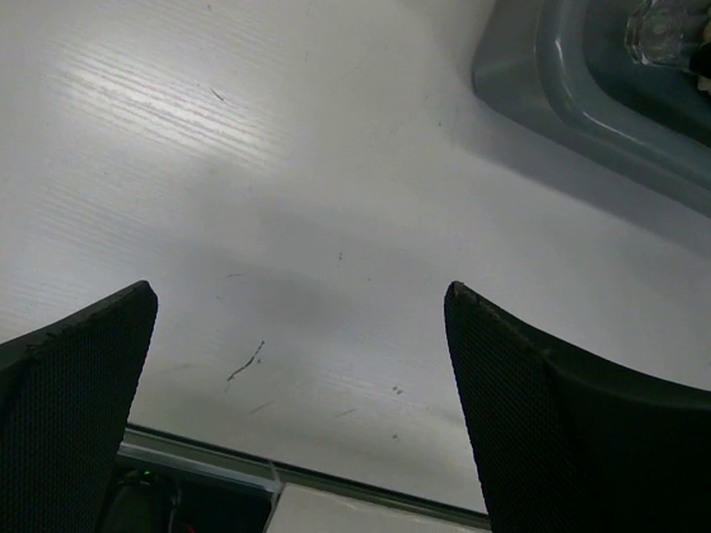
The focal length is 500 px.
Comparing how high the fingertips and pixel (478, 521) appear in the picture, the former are higher.
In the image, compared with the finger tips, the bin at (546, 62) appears higher.
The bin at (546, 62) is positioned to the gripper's right.
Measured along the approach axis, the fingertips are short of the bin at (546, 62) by 12.7 cm.
